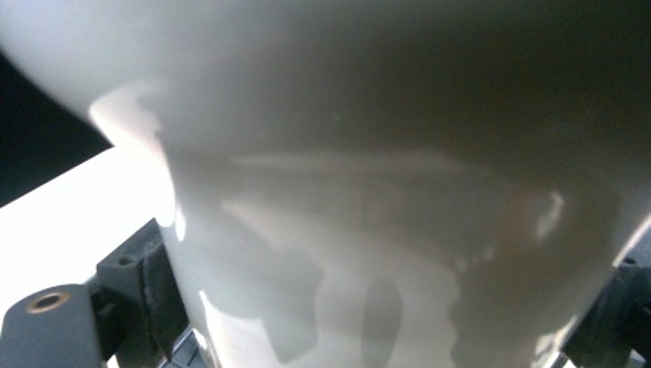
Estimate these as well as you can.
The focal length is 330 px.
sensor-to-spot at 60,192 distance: 38.0 centimetres
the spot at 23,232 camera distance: 32.8 centimetres
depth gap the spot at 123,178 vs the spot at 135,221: 6.1 centimetres
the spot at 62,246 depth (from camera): 31.1 centimetres
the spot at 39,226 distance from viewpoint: 33.6 centimetres
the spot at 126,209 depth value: 35.0 centimetres
